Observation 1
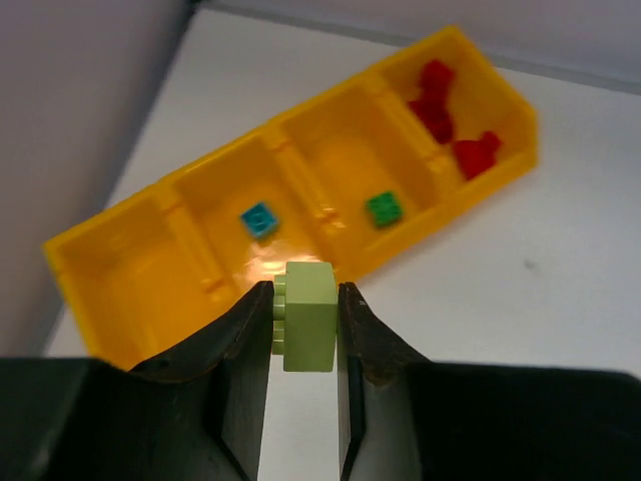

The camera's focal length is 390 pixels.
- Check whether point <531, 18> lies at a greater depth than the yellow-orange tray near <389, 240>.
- Yes
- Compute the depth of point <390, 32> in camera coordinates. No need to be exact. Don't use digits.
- Fifty-three centimetres
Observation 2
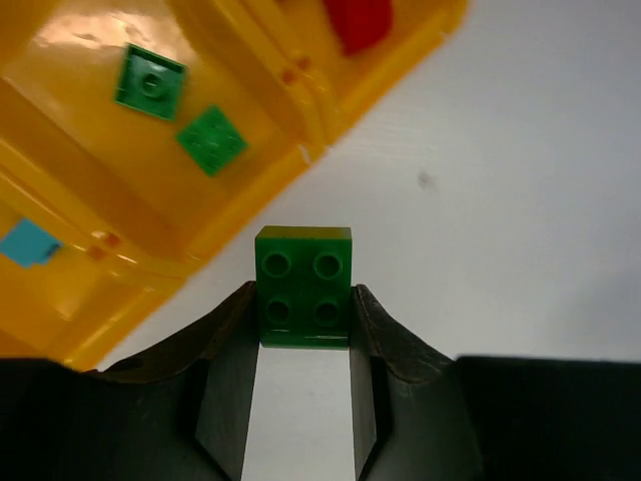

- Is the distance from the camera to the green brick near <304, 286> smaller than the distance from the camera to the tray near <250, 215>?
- Yes
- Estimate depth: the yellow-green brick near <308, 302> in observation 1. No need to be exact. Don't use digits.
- Thirteen centimetres
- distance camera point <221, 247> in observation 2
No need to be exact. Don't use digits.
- Twenty-four centimetres
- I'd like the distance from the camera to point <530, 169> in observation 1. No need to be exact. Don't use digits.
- Forty-three centimetres
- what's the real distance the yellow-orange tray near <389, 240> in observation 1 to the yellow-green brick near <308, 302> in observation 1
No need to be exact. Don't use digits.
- Twenty-seven centimetres
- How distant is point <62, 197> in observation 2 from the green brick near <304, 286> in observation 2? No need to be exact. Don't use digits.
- Twelve centimetres
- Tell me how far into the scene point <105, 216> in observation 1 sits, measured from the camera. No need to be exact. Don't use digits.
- Thirty-seven centimetres
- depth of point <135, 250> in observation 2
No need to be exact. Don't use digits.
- Nineteen centimetres
